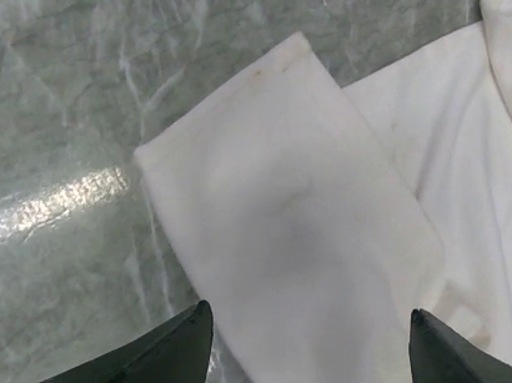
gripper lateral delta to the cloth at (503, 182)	11.2 cm to the right
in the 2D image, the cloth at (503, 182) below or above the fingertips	above
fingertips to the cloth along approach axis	15.0 cm
